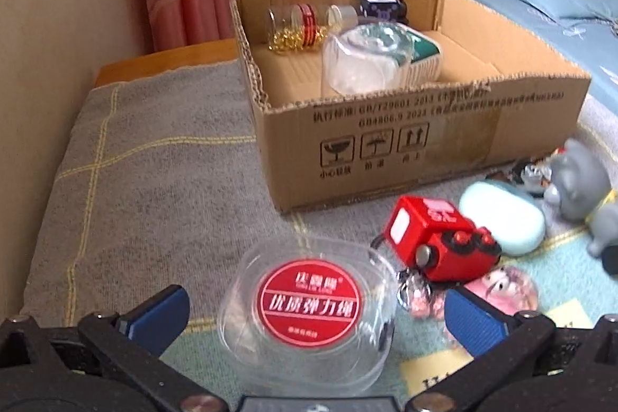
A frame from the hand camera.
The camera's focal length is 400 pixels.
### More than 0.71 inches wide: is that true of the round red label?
yes

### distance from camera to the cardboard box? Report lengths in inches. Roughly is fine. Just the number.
9

